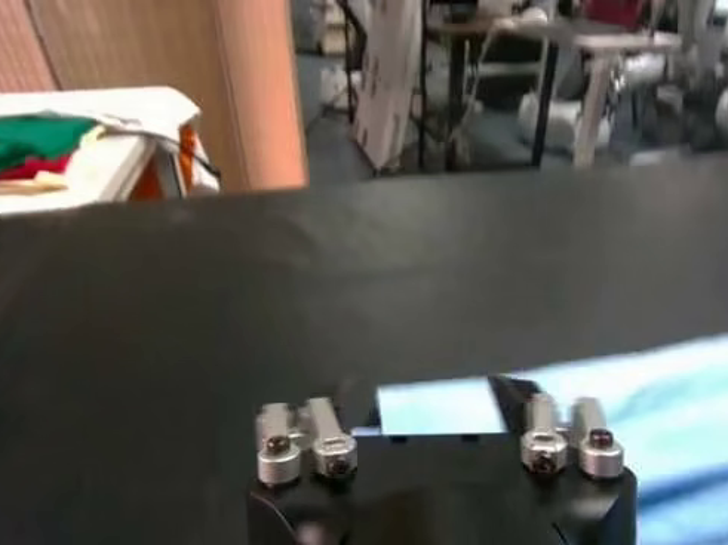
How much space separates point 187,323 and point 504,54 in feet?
12.535

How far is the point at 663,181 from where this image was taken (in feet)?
1.831

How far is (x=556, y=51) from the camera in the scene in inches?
87.57

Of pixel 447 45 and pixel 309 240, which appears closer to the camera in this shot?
pixel 309 240

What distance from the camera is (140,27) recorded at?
60.50 inches

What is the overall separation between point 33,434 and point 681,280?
0.484 m

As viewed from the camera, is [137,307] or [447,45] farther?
[447,45]

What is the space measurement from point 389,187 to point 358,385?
0.992 ft

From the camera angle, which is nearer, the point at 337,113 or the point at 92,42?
the point at 92,42

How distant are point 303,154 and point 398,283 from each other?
45.01 inches

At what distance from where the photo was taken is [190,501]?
260 mm

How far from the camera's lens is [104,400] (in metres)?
0.321

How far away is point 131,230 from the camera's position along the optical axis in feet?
1.651

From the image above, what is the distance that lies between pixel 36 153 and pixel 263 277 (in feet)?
1.193

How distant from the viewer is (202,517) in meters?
0.252

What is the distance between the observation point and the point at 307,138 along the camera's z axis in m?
3.222

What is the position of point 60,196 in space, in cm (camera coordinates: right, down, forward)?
(-34.2, -8.6, 57.8)

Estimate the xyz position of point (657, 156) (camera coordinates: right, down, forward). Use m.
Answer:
(1.356, -0.538, 2.131)

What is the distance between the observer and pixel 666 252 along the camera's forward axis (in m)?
0.430

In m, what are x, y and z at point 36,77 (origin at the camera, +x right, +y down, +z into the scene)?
(-0.938, -0.560, 1.477)

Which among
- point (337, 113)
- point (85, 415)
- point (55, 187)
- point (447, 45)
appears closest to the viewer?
point (85, 415)

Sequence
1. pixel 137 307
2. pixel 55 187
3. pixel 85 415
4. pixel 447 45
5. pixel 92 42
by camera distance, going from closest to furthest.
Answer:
pixel 85 415
pixel 137 307
pixel 55 187
pixel 92 42
pixel 447 45

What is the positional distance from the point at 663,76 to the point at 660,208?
1823 millimetres
